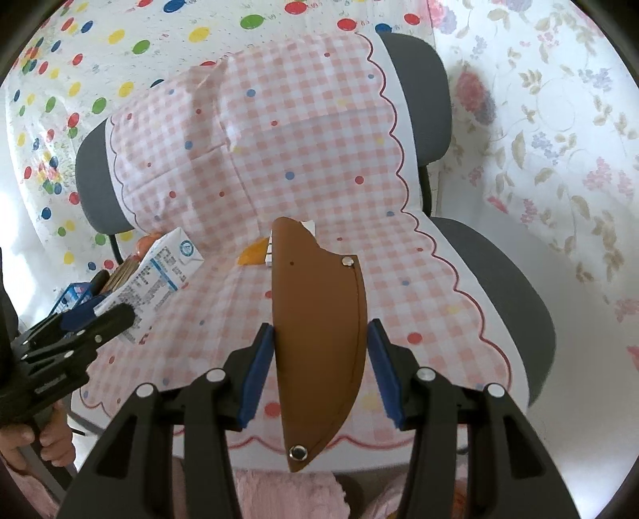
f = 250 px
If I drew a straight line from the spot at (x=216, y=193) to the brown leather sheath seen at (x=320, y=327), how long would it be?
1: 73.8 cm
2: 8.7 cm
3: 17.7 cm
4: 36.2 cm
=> 4
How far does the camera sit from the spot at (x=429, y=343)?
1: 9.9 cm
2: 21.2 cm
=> 2
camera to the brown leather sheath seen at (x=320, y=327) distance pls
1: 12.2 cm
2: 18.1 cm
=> 1
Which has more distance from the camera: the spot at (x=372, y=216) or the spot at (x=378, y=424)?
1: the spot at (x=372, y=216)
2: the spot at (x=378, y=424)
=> 1
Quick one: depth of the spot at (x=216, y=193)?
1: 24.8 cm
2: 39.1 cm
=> 2
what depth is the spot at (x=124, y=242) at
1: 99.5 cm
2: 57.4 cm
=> 2
